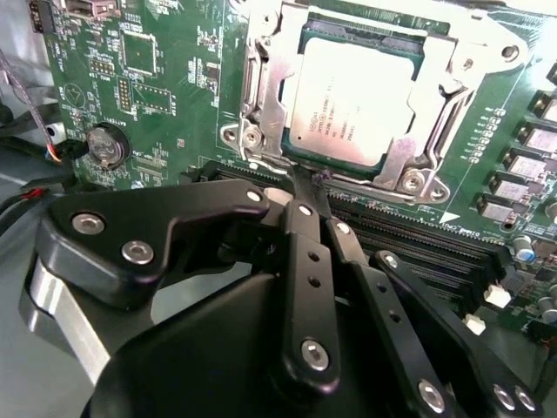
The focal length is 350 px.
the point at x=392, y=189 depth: 0.14 metres
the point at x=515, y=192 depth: 0.13 metres
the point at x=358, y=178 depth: 0.15 metres
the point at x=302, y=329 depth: 0.07 metres
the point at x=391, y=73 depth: 0.12 metres
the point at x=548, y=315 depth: 0.15 metres
